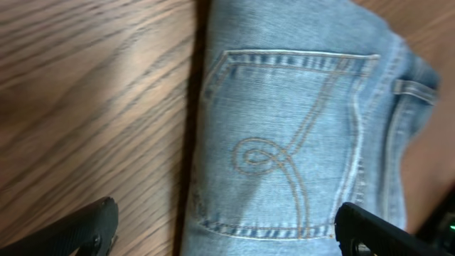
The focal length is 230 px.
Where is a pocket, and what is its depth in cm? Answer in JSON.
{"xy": [279, 139], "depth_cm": 13.9}
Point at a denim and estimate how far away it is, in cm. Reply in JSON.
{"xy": [320, 87], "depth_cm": 14.2}
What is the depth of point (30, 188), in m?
0.13
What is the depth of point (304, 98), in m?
0.14
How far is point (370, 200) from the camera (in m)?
0.22
